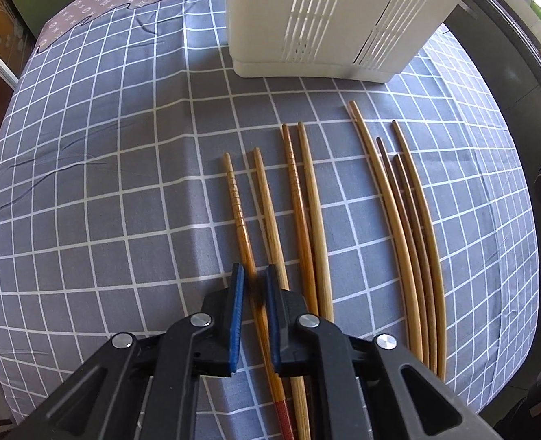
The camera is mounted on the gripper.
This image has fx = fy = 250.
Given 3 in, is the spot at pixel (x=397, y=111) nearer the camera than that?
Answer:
no
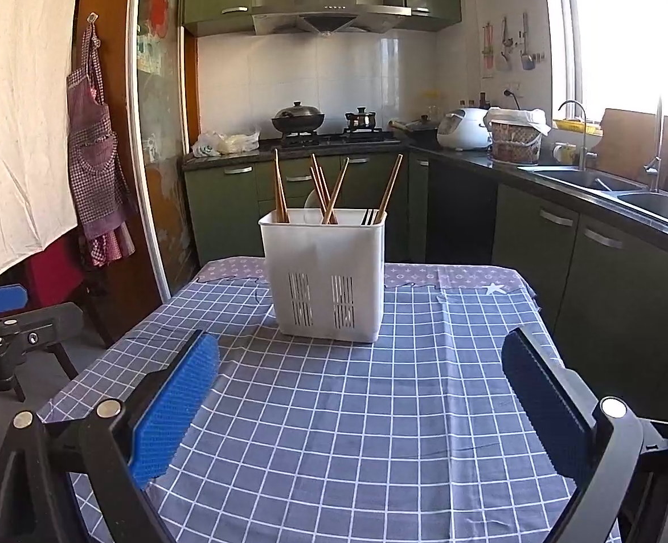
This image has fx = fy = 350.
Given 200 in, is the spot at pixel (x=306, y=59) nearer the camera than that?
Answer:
yes
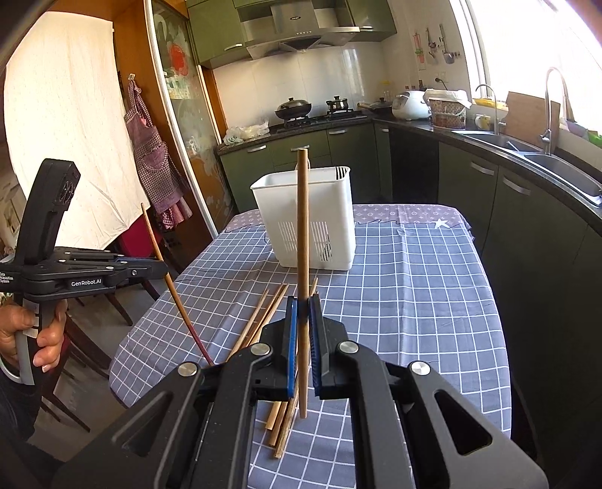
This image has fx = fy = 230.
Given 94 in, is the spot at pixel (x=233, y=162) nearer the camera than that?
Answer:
yes
